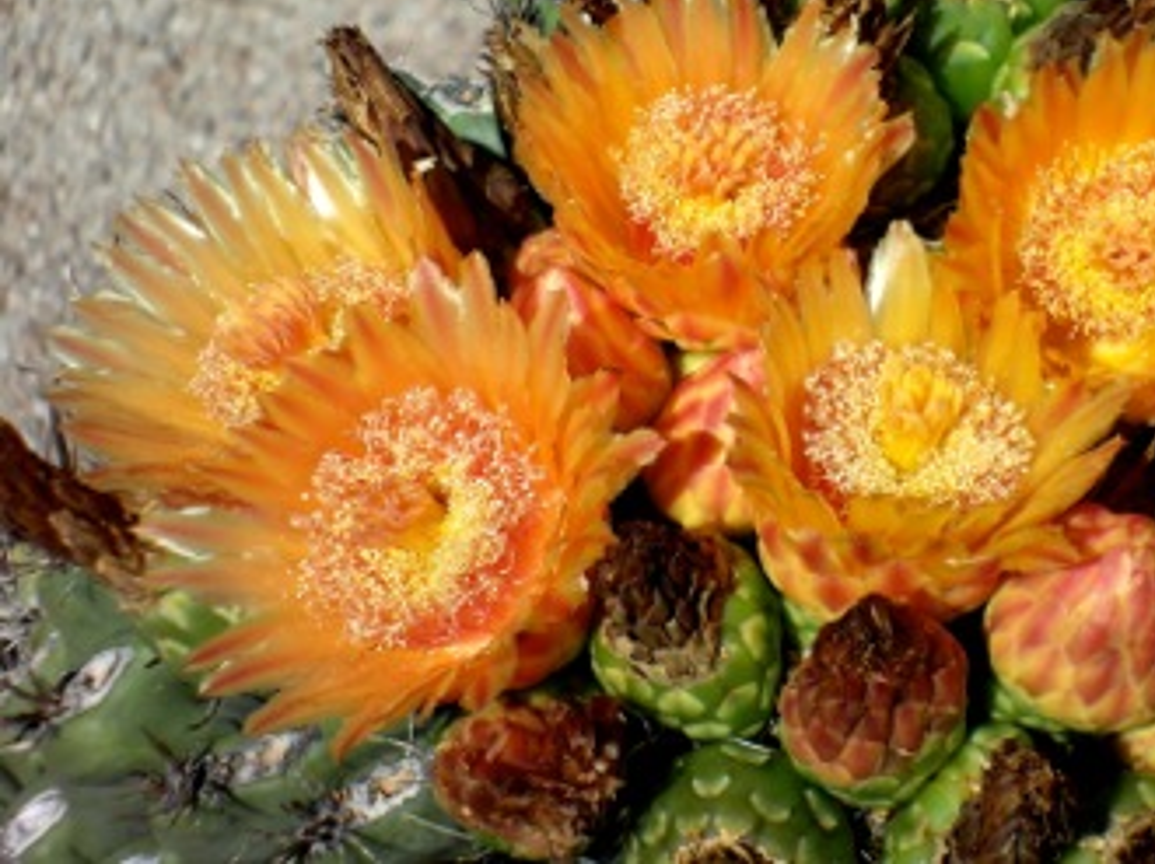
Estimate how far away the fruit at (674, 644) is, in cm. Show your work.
Endpoints: (685, 530), (686, 737)
Actual size ≈ 3.1 cm
Size in pixels = sqrt((686 - 685)^2 + (737 - 530)^2) = 207 px
Focal length ≈ 5330 px
Distance = focal length * actual size / size in pixels = 5330 * 3.1 / 207 = 79.8 cm
